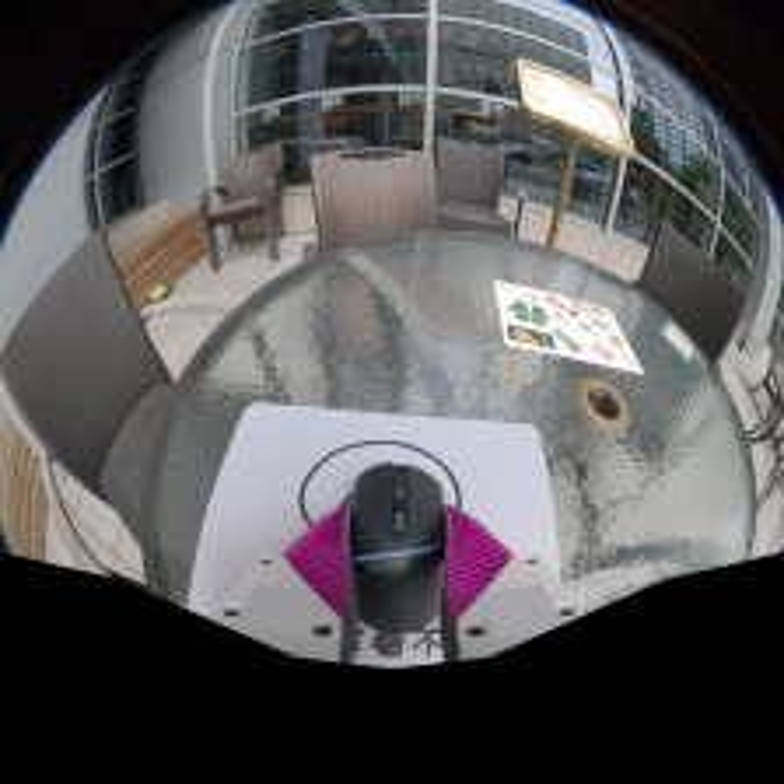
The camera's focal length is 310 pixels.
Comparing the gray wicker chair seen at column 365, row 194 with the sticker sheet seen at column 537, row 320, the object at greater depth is the gray wicker chair.
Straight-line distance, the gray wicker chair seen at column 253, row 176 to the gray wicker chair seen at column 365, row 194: 73.1 inches.
